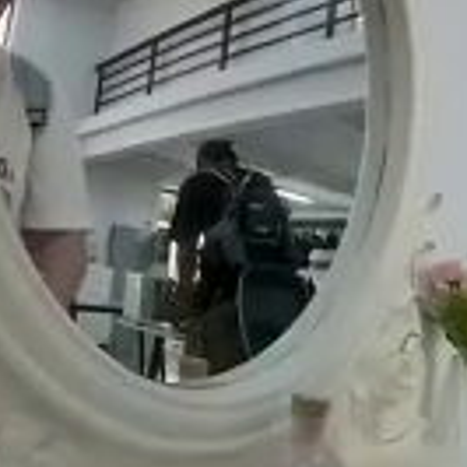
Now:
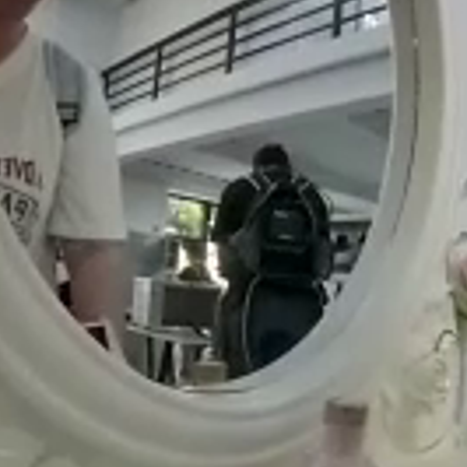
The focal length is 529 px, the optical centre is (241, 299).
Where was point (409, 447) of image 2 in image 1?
[374, 439]
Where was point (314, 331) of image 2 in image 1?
[291, 328]
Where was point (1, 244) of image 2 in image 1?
[13, 257]
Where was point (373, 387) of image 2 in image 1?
[339, 384]
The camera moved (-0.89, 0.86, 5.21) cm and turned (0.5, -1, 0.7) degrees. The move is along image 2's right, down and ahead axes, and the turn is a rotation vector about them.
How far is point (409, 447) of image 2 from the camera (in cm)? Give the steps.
In image 1: (374, 439)
Lens distortion: too large to triangulate
Depth: about 54.1 cm
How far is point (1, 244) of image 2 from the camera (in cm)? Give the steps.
In image 1: (13, 257)
Lens distortion: too large to triangulate
Depth: about 25.0 cm
